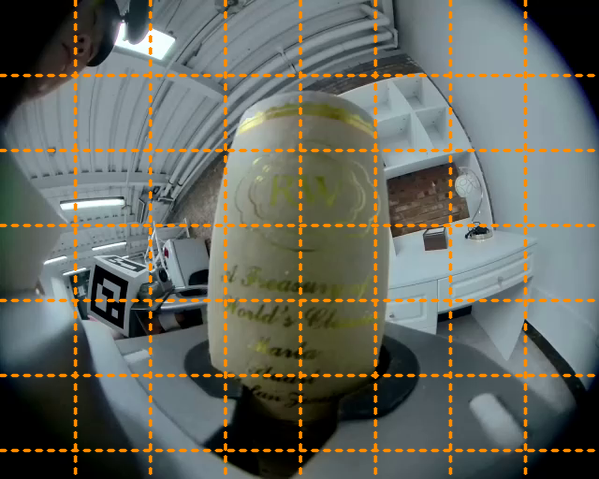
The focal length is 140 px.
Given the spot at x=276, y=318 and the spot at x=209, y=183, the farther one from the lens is the spot at x=209, y=183.
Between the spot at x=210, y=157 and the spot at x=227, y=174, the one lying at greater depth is the spot at x=210, y=157.
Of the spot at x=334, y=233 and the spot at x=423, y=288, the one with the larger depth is the spot at x=423, y=288.
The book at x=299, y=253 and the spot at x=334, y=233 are 0.015 meters apart.
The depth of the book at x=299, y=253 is 0.049 meters.
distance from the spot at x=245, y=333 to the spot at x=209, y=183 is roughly 2.477 meters
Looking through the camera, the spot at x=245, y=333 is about 0.046 meters away.
